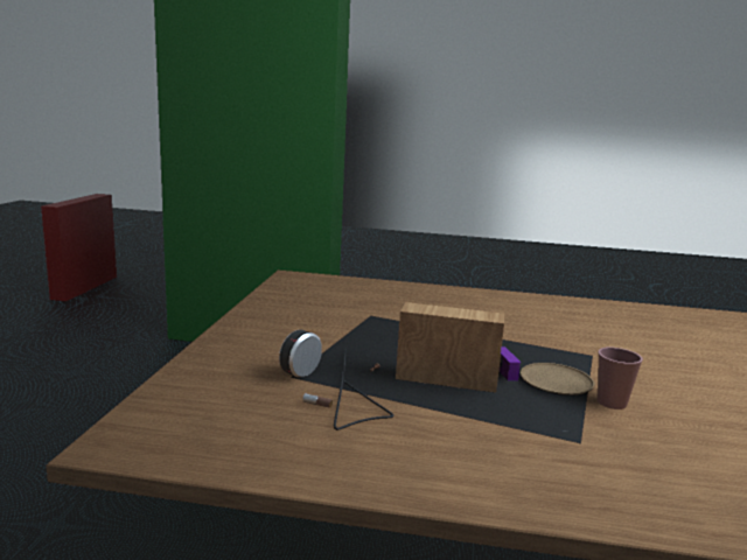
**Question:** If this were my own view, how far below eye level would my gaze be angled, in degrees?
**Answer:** 16 deg

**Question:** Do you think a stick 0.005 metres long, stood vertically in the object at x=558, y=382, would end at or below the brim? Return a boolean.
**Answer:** true

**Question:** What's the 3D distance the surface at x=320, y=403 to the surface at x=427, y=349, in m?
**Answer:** 0.227 metres

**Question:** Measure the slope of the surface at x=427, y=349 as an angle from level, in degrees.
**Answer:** 90 deg

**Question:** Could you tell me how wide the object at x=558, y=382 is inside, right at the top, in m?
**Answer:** 0.132 metres

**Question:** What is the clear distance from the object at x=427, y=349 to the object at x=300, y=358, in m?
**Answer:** 0.144 metres

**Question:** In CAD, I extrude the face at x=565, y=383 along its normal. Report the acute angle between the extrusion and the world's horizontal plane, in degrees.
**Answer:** 90 deg

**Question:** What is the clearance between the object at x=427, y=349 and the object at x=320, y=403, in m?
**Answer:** 0.162 metres

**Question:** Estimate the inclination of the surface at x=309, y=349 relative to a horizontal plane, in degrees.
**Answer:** 90 deg

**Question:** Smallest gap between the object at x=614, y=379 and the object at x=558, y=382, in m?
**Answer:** 0.014 metres

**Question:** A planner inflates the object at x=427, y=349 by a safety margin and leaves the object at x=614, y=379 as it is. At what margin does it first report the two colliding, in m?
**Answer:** 0.170 metres

